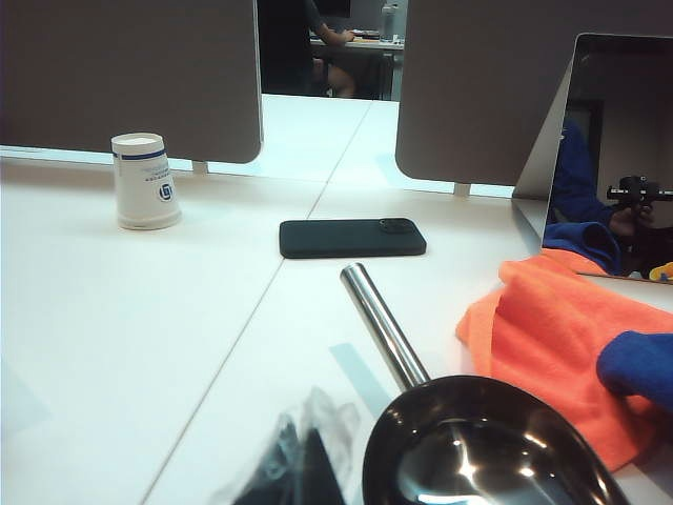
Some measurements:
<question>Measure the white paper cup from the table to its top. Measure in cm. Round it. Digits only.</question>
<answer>10</answer>
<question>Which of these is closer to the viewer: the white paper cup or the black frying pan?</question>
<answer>black frying pan</answer>
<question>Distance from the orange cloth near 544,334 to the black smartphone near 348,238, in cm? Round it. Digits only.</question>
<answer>24</answer>
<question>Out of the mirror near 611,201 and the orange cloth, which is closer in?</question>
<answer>orange cloth</answer>
